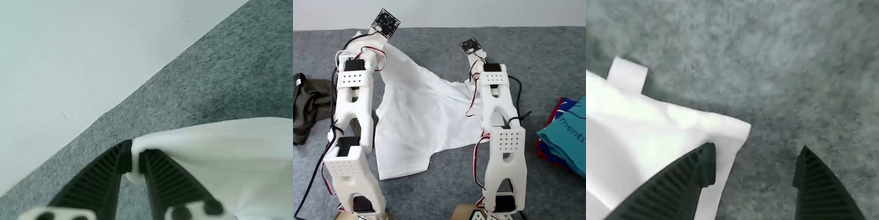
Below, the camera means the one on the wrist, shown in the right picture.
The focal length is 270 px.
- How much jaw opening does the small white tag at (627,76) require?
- 15 mm
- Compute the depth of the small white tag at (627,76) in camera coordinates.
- 113 mm
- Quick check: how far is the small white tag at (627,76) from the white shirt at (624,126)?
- 21 mm
